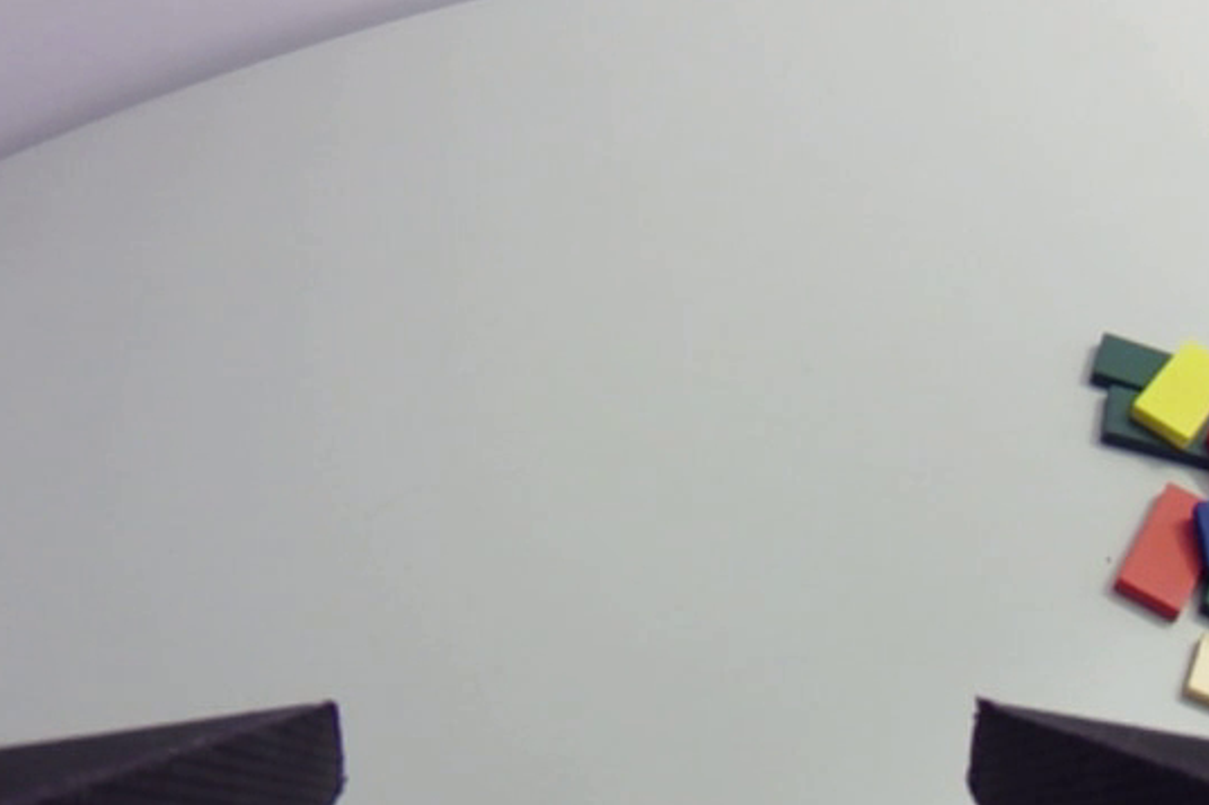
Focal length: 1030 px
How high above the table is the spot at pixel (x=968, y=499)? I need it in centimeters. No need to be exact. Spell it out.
zero centimetres

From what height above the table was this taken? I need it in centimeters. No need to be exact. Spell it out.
twenty-four centimetres

